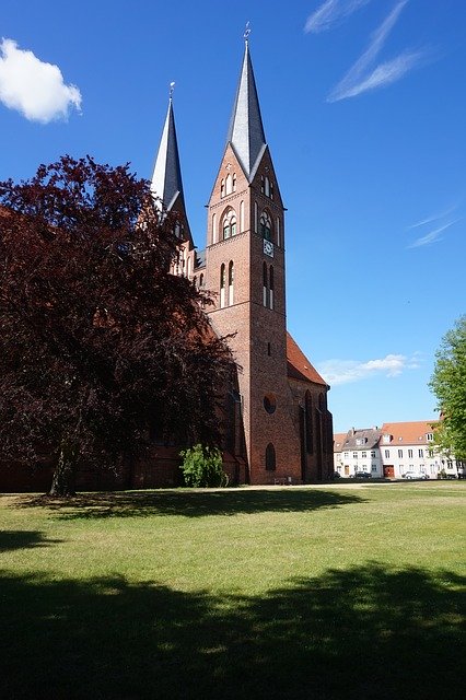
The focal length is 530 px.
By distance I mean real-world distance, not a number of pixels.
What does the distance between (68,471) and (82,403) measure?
5.73 meters

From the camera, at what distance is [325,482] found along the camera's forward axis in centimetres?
3581

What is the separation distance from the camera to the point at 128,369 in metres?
12.5

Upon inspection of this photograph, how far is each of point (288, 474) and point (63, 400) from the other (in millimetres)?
24258

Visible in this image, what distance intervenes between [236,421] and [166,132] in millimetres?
25398

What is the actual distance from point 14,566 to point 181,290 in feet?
33.4

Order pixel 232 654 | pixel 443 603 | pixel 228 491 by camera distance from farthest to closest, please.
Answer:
pixel 228 491
pixel 443 603
pixel 232 654

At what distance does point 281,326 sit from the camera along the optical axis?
36406mm

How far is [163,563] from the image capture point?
6387 millimetres

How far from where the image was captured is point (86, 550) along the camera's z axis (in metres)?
7.33

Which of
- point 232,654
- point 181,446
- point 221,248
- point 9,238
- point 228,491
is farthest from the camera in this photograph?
point 221,248

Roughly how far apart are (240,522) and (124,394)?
415 cm

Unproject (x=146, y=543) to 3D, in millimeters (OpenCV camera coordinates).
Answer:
(-1310, 2909, 7941)

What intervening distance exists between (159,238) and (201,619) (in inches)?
475

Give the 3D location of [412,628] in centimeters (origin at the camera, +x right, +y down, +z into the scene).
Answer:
(139, 215, 407)

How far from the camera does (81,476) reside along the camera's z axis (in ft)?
75.9

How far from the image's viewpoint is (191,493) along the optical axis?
20.1 metres

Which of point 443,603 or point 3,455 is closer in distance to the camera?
point 443,603

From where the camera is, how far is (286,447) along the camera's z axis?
34531mm

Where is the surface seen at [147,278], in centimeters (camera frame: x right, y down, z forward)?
(-239, -199, 1465)

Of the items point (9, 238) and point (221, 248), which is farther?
point (221, 248)

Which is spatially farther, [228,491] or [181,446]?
[181,446]

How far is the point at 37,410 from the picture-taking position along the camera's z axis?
11.5m
